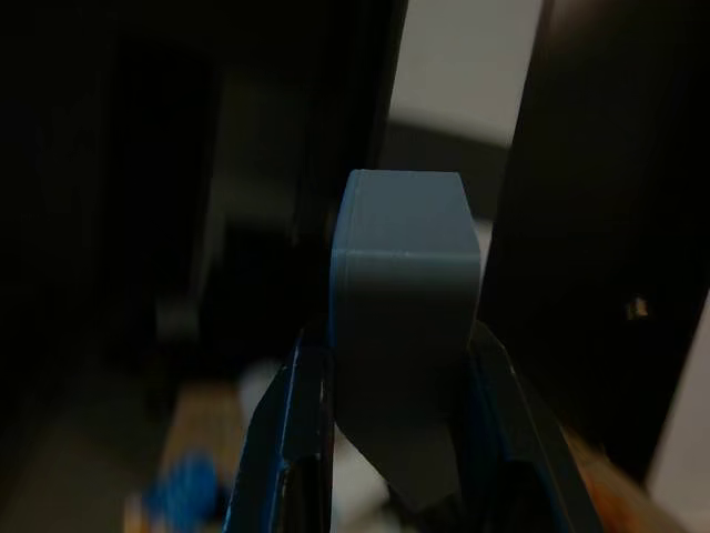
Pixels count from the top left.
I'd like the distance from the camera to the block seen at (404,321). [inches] Looks like 3.1 in.
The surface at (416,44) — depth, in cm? I'd estimate 81.8 cm.
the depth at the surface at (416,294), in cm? Approximately 7.7 cm.
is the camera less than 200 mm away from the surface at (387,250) Yep.
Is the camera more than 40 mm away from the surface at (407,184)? Yep.
